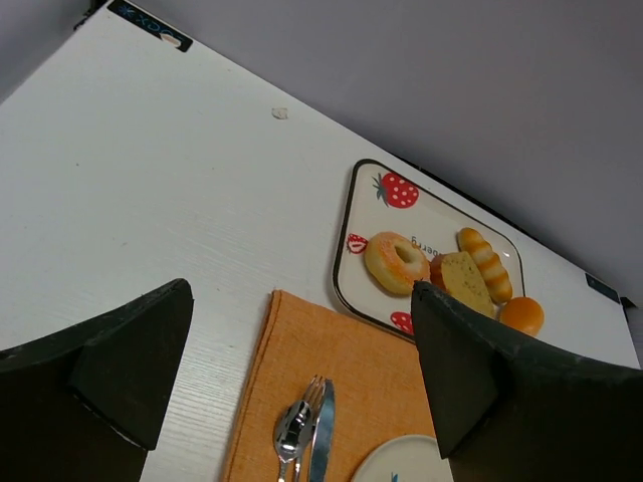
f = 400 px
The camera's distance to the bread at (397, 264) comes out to 50.5 cm.
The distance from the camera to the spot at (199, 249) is 42.1 cm.
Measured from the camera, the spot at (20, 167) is 36.8 cm away.
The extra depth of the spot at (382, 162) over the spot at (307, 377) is 23.6 cm.
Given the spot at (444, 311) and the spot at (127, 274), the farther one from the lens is the spot at (127, 274).
